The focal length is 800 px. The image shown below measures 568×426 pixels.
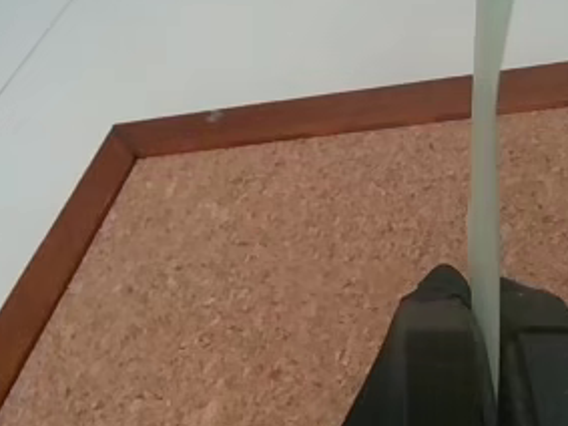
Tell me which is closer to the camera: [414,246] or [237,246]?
[414,246]

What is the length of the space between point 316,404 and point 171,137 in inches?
4.94

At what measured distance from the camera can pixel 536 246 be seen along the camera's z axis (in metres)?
0.176

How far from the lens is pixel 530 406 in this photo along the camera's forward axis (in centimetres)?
6.5

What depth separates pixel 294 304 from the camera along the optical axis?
7.66 inches

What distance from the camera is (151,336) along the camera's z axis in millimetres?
207

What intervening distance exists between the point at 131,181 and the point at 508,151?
12.3 cm

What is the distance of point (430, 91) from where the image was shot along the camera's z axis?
0.232 meters

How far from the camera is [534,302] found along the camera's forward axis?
0.079 meters

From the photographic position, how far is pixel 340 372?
17.4cm

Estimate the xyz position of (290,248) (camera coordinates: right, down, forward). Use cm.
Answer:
(0.2, 0.9, 20.9)

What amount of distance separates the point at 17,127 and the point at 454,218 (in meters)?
0.229

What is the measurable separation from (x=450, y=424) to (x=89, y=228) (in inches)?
7.88

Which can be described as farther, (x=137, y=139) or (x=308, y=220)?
(x=137, y=139)

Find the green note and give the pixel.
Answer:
(488, 89)

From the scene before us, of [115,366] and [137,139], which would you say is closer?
[115,366]

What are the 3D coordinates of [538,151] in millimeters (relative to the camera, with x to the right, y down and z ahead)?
(66, -16, 198)

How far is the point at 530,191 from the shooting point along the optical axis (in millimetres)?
189
